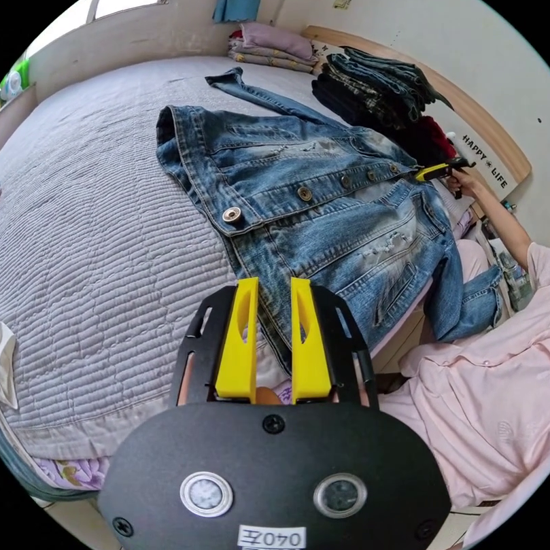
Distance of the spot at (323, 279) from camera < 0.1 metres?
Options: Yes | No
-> No
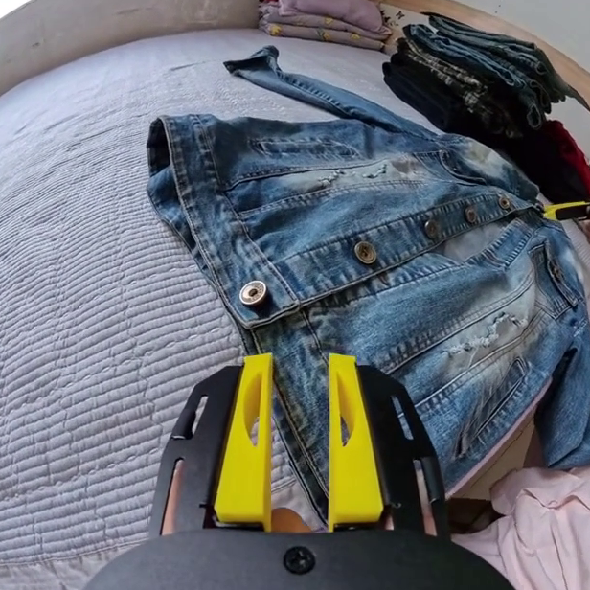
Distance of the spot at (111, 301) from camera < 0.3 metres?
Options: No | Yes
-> Yes
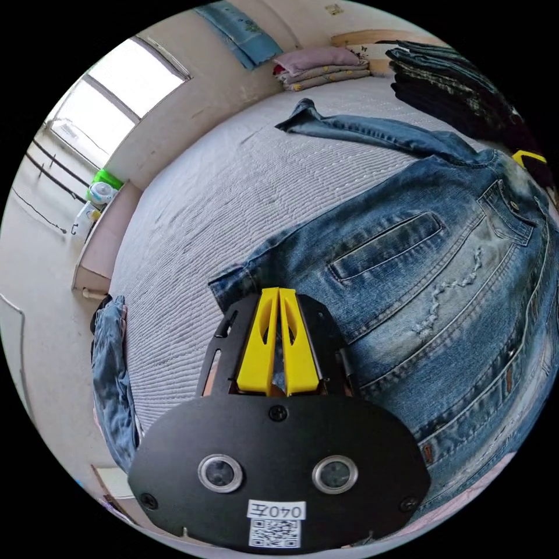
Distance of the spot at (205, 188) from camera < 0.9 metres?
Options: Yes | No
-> Yes
